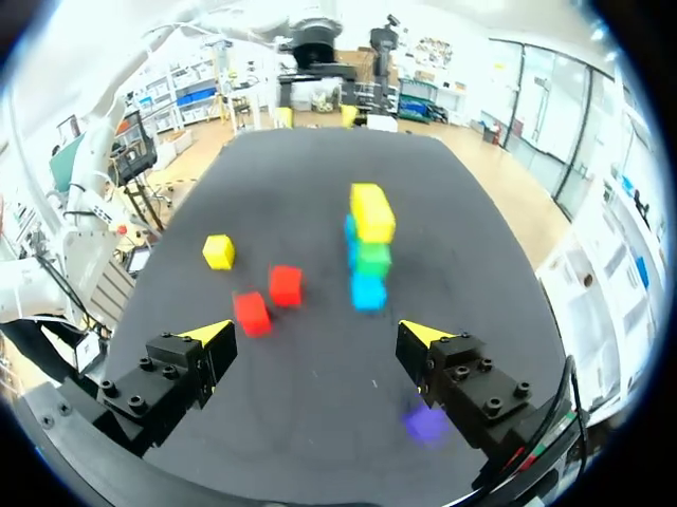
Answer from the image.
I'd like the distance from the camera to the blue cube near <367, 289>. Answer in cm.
23.0 cm
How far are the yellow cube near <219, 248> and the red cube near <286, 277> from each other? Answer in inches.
4.0 in
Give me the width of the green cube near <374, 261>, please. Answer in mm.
35 mm
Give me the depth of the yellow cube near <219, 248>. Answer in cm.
26.8 cm
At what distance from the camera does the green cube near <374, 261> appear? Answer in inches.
8.7 in
